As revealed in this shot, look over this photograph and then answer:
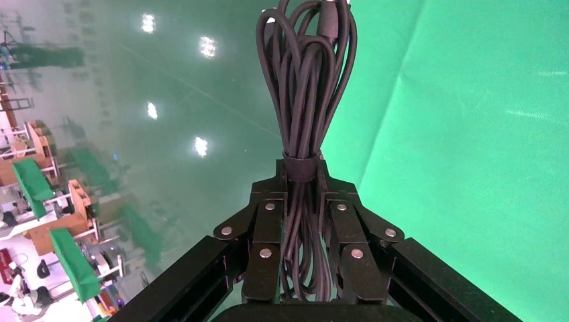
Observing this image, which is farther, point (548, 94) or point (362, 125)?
point (362, 125)

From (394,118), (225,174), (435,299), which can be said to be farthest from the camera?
(225,174)

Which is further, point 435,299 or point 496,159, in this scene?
point 496,159

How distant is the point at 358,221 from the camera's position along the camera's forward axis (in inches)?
4.41

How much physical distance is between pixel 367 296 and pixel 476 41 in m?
0.328

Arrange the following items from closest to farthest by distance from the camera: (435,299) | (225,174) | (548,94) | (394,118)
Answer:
(435,299) → (548,94) → (394,118) → (225,174)

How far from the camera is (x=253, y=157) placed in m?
0.589

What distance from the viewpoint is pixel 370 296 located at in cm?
7.9

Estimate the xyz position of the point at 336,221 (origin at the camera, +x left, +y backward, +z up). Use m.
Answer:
(-0.020, -0.112, -0.022)

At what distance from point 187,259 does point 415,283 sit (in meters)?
0.074

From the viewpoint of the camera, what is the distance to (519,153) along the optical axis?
30.9 cm

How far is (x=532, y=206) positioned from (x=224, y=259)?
362 mm

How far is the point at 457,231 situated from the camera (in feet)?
1.229

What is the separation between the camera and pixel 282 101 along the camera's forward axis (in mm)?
139

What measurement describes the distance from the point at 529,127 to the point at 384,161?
0.527 ft

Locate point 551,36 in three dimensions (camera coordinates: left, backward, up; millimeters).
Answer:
(-244, -266, 118)

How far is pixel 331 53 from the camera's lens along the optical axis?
0.128m

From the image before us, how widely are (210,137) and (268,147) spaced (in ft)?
0.592

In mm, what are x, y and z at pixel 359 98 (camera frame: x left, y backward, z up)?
(-101, -399, 90)

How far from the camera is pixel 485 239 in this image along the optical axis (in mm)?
356

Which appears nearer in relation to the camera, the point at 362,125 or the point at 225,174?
the point at 362,125

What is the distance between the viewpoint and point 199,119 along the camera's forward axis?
0.670 meters
